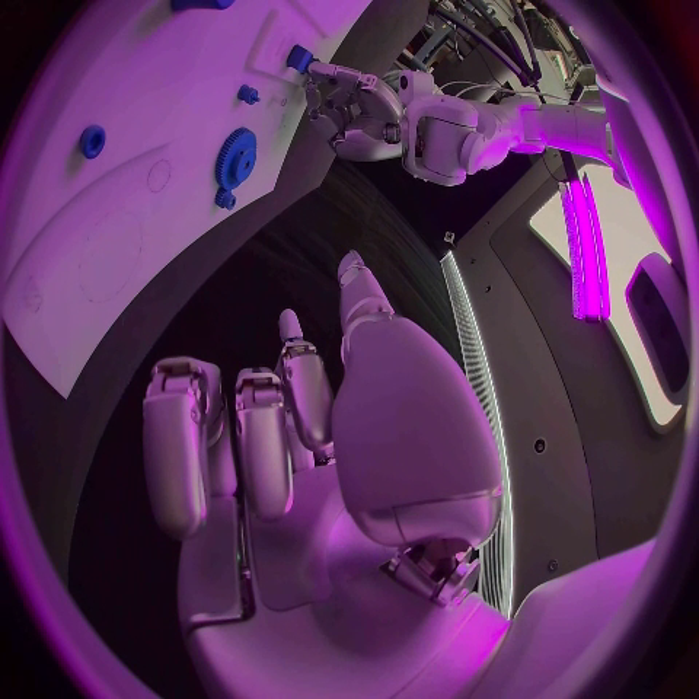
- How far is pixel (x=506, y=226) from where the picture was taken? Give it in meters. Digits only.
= 1.657
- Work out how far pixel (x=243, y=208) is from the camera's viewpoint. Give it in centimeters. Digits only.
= 27.8
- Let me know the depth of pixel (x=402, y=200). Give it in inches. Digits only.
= 83.3
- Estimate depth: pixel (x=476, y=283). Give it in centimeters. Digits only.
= 179.1
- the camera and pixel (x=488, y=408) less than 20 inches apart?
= no
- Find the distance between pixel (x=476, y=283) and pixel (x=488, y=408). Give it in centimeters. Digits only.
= 115.3
